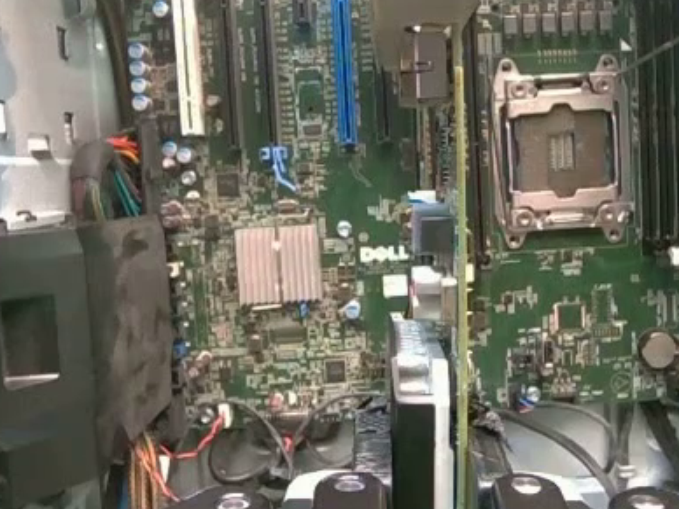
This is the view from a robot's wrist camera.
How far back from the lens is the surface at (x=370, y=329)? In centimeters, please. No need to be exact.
38

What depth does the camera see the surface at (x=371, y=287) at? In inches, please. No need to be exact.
15

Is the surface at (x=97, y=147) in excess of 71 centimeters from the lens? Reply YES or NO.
NO

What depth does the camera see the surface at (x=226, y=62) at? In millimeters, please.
367

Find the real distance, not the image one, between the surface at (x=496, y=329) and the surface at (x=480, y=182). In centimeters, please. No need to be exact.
8

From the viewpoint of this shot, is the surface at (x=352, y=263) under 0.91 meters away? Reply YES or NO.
YES

